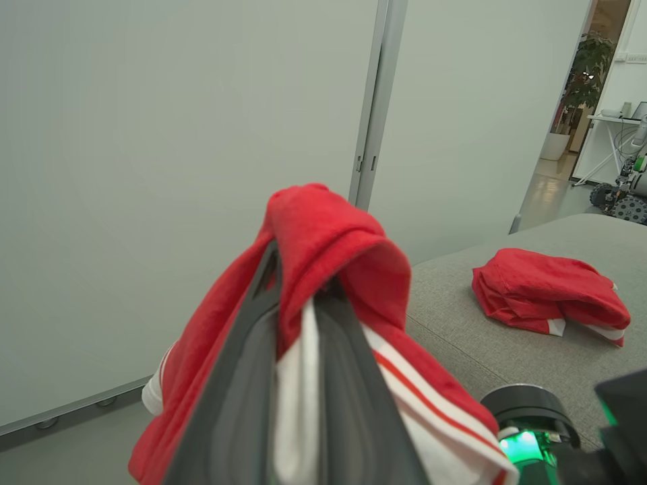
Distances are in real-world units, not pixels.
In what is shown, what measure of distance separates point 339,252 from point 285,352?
0.086 ft

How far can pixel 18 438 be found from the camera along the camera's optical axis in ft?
1.74

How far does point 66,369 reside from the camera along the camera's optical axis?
51.0cm

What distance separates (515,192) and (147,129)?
138.7 cm

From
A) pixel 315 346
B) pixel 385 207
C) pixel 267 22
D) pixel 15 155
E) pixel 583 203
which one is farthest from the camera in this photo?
pixel 583 203

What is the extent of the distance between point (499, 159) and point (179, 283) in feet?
3.67

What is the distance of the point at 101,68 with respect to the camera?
1.266ft

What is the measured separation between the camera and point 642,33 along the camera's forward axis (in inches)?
118.14

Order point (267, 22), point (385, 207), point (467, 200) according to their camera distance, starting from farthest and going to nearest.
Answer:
point (467, 200), point (385, 207), point (267, 22)

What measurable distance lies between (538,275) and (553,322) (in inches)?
2.55

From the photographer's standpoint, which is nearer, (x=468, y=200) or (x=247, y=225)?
(x=247, y=225)

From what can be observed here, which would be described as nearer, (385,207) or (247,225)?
(247,225)

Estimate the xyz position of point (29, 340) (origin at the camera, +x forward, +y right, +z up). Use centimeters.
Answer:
(45.6, -45.2, -15.3)

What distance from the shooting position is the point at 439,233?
113.1 cm

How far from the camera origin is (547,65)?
115.0 cm

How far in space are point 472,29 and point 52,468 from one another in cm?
128.4

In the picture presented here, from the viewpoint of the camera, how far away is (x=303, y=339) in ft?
0.24

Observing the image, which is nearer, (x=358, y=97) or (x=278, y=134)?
(x=278, y=134)

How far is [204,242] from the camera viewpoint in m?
0.59

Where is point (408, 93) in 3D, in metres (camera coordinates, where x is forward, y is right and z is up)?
(0.780, 0.201, 0.348)

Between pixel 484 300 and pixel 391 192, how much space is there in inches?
17.61

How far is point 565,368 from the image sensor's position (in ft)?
1.37

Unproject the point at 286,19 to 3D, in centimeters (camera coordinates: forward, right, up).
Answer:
(52.4, -5.9, 37.0)
